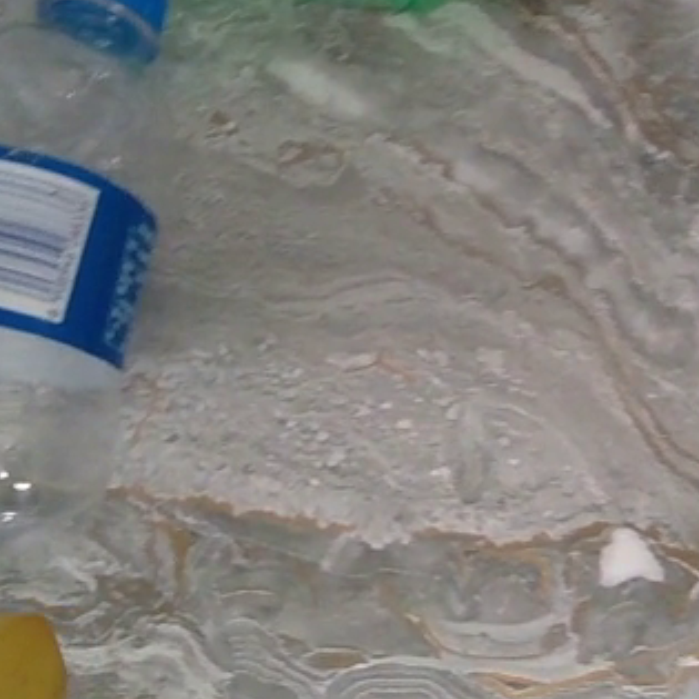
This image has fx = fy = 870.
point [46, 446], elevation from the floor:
0.048 meters.
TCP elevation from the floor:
0.163 meters.
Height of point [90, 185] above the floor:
0.052 meters.
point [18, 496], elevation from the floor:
0.042 meters.
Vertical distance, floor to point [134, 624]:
0.000 meters.
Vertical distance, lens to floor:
0.257 meters.
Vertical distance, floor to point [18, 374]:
0.056 meters.
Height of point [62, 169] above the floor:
0.054 meters.
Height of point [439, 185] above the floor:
0.000 meters.
